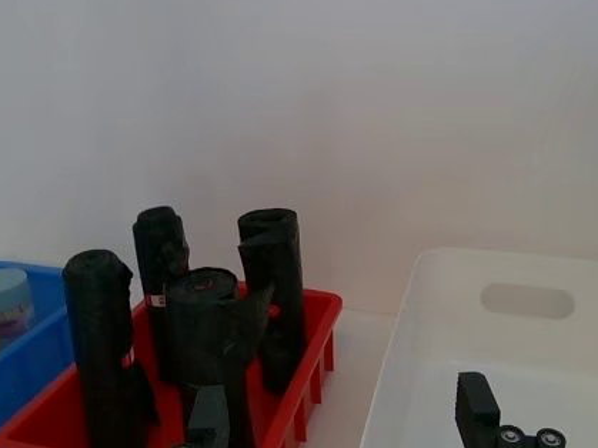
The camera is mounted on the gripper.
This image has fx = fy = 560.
Compute the depth of the surface at (524, 94) in camera coordinates.
A. 248.0 centimeters
B. 142.9 centimeters
C. 82.3 centimeters
D. 47.4 centimeters
Answer:
D
Camera-to-surface at (274, 404) range?
A. 46.7 centimeters
B. 30.5 centimeters
C. 109.8 centimeters
D. 71.6 centimeters
Answer:
A
20 centimeters: is the surface at (597, 54) farther than that from the camera?
A. No
B. Yes
Answer:
B
The surface at (396, 421) — depth?
A. 11.5 centimeters
B. 21.8 centimeters
C. 77.7 centimeters
D. 41.1 centimeters
Answer:
D
How far does the surface at (324, 445) lie from the point of view of this shot?
A. 152.2 centimeters
B. 284.8 centimeters
C. 43.5 centimeters
D. 81.4 centimeters
Answer:
C
the depth at the surface at (403, 395)?
A. 20.7 centimeters
B. 29.9 centimeters
C. 43.3 centimeters
D. 62.7 centimeters
Answer:
C
Distance of the surface at (468, 190) from the lens?
A. 30.6 centimeters
B. 17.7 centimeters
C. 10.3 centimeters
D. 52.9 centimeters
Answer:
D
If you measured straight from the surface at (396, 421) to the surface at (324, 445) with a ruler, what would you get?
A. 0.8 centimeters
B. 6.2 centimeters
C. 1.5 centimeters
D. 3.1 centimeters
Answer:
B
